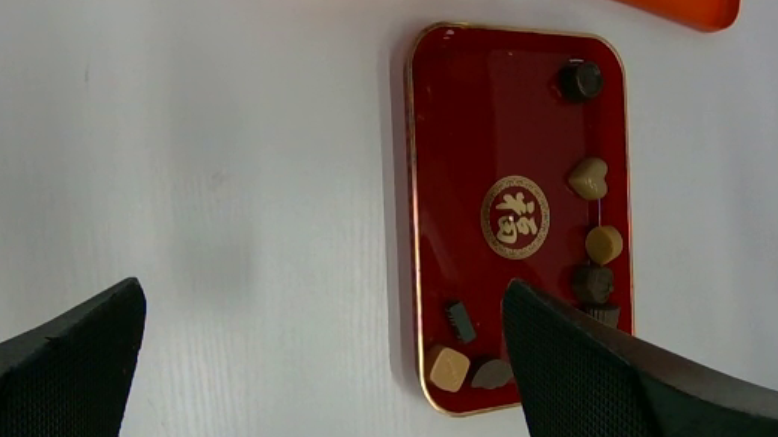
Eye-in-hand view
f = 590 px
The TCP must translate sideways to align with the round tan chocolate @ x=605, y=240, by 19 cm to the right.
The TCP must translate sideways to align with the dark red tray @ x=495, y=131, by 11 cm to the right.
The remaining forward travel before the fingers are even with the round tan chocolate @ x=605, y=240 is 16 cm.
To be level with the dark red tray, the gripper must still advance 21 cm.
